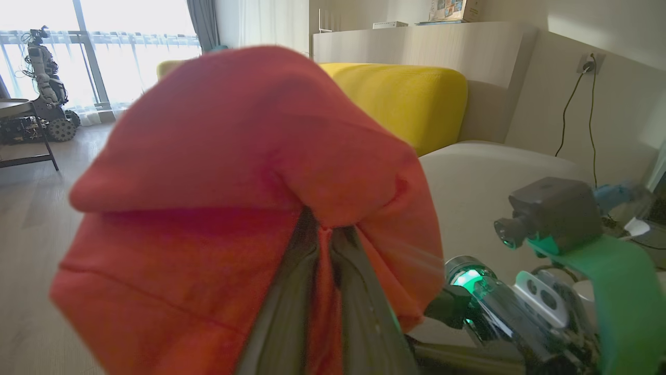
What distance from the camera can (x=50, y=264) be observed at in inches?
35.07

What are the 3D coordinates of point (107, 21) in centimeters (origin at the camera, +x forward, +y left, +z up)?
(277.4, 254.3, 180.7)

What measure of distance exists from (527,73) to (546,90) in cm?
12.0

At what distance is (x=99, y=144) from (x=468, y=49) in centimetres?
292.1

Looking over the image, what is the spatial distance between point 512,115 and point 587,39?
16.51 inches

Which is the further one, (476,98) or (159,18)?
(159,18)

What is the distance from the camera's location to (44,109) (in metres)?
2.175

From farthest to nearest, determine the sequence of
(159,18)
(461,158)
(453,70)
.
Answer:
(159,18), (453,70), (461,158)

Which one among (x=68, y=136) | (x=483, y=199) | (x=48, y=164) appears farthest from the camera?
(x=68, y=136)

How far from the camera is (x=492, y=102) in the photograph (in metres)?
1.226

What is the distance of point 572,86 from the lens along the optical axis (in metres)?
1.110

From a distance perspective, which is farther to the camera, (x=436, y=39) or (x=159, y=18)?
(x=159, y=18)

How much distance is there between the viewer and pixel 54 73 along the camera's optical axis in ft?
7.287

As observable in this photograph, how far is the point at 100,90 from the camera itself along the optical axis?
2903 millimetres

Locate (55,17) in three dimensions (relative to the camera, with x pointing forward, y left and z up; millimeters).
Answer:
(2468, 2882, 1705)

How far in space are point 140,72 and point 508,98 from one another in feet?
12.709

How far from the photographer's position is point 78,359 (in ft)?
1.973

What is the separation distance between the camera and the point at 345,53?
1884mm

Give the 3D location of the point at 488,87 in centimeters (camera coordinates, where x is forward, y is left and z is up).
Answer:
(122.5, -76.4, 44.9)

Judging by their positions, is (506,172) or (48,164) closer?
(506,172)

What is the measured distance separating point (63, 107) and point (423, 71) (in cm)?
358.1

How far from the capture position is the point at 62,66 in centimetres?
259.8

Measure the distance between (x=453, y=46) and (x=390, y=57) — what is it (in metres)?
0.408
